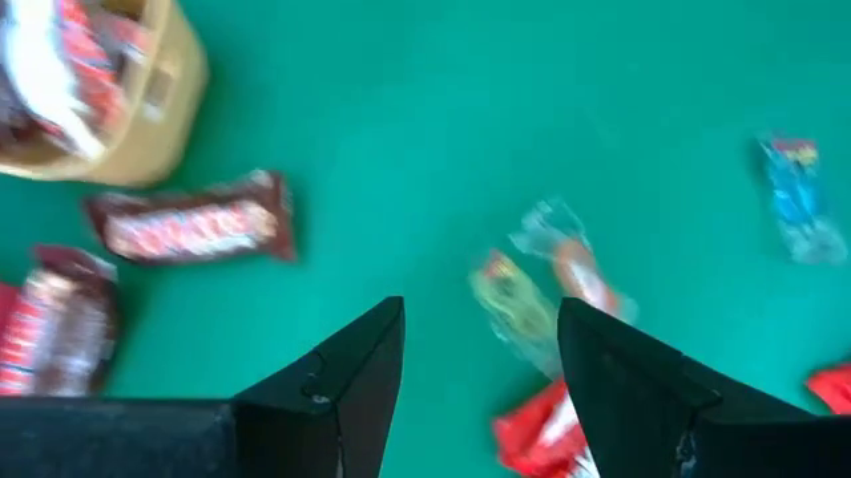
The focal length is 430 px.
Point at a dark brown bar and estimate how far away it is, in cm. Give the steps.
Position in the image: (193, 227)
Edge pixels: (92, 223), (292, 214)
Span in pixels = √((292 - 92)² + (223 - 214)²) = 200 px
Physical span ≈ 9.2 cm
Depth = focal length × physical span / span in pixels = 430 × 9.2 / 200 = 19.8 cm
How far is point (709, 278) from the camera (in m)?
0.230
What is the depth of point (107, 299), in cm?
19.4
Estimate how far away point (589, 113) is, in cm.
23.4
